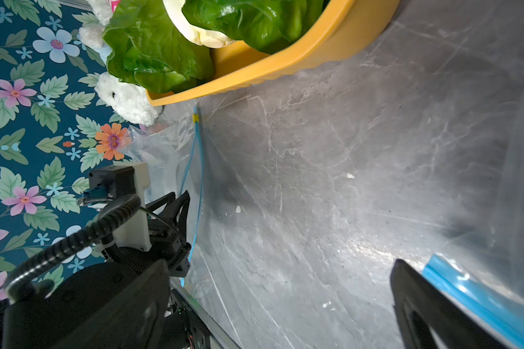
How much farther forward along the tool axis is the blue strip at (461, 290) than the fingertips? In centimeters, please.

1.4 cm

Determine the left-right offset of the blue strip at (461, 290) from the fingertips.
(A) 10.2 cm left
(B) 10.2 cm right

(B) 10.2 cm right

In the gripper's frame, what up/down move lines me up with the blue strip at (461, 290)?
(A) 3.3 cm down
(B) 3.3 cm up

(A) 3.3 cm down

